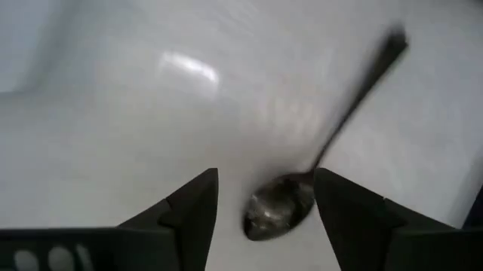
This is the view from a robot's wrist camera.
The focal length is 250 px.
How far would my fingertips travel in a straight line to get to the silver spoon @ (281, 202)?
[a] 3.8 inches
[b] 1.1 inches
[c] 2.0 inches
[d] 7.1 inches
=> [a]
